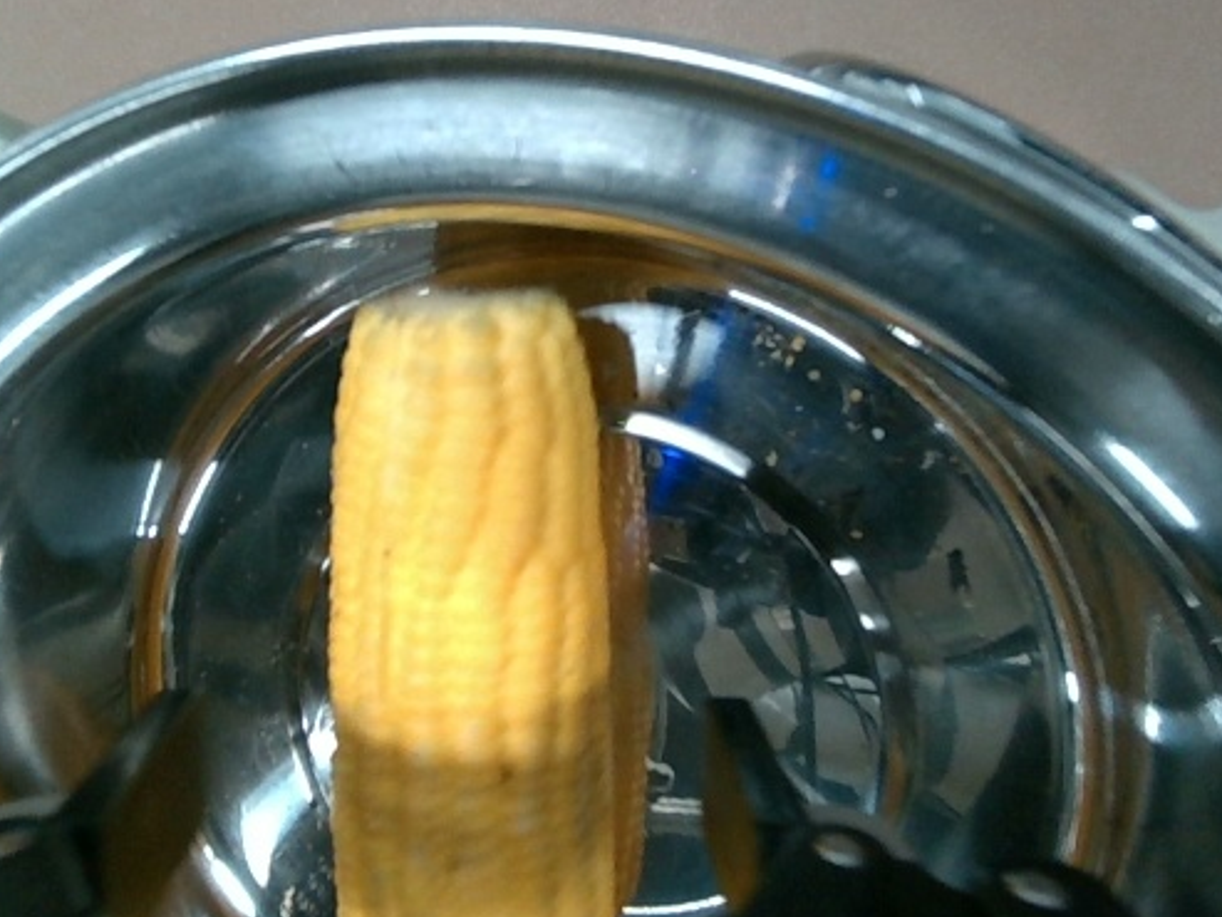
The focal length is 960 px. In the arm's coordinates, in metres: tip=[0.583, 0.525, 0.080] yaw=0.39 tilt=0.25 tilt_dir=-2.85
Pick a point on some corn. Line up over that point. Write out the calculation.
Corn: pixel (469, 888)
Going straight down, the gripper lands at: (461, 729)
Gap right in the image ~ 0.010 m
Gap up in the image ~ -0.010 m
Image right, in the arm's axes = (cos(yaw), sin(yaw)) = (cos(0.39), sin(0.39)) = (0.925, 0.380)
Image up, in the arm's axes = (-sin(yaw), cos(yaw)) = (-0.380, 0.925)
Move = gap right * image right + gap up * image up = 0.010 * (0.925, 0.380) + (-0.010) * (-0.380, 0.925) = (0.013, -0.005) m
Goal = tip + move = (0.583, 0.525) + (0.013, -0.005) = (0.596, 0.520) m
Distance to move = sqrt(0.013**2 + (-0.005)**2) = 0.014 m
Lined up before the move (within 0.02 m)? 0.014 < 0.02, so yes
